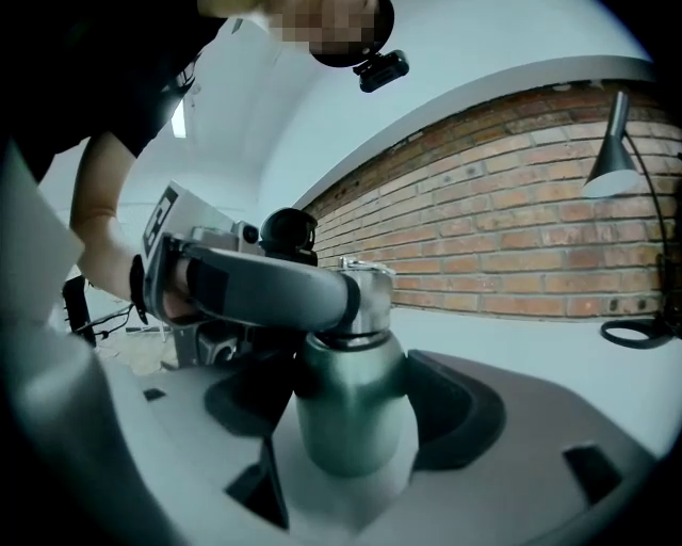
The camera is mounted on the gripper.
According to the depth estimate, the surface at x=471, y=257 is 41.6 cm from the camera.
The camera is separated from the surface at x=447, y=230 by 47.5 cm.
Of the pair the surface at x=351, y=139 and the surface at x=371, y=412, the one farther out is the surface at x=351, y=139.
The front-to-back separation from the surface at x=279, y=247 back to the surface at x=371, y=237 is 14.1 cm.
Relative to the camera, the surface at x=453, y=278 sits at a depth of 46.1 cm.
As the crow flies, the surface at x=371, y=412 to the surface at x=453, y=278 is 51.7 cm.
